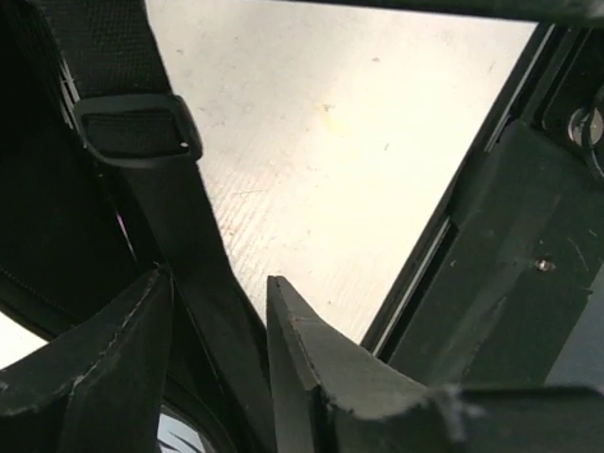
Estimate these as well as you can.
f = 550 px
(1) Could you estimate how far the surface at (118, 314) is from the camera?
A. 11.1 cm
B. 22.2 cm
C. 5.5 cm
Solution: A. 11.1 cm
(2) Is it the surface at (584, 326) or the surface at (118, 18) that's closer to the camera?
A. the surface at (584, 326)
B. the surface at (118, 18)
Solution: B. the surface at (118, 18)
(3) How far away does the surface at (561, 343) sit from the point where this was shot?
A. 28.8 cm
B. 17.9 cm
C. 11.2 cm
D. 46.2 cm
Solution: D. 46.2 cm
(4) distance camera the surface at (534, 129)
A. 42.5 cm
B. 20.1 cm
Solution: A. 42.5 cm
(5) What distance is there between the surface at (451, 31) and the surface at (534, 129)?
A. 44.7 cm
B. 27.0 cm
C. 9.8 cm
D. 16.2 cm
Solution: C. 9.8 cm
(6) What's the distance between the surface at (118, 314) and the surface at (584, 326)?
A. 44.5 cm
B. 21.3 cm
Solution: A. 44.5 cm
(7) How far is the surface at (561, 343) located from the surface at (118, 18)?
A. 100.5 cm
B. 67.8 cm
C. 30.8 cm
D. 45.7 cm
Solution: D. 45.7 cm
